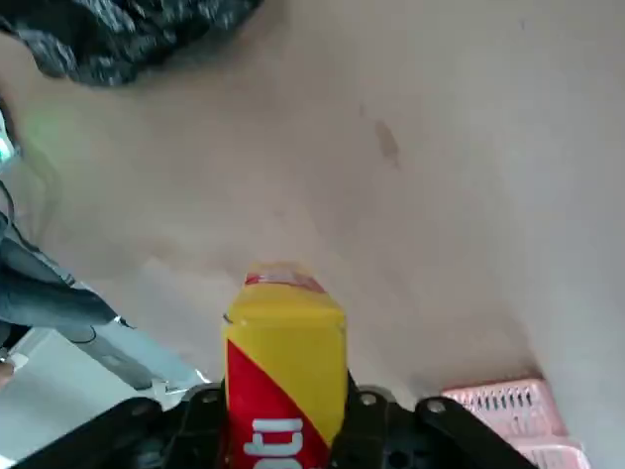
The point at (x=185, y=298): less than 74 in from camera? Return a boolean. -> True
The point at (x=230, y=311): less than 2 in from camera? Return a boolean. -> False
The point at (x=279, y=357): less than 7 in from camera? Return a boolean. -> True
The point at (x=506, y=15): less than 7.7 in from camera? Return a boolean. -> False
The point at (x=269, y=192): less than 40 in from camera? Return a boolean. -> True
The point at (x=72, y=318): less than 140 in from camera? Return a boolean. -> True
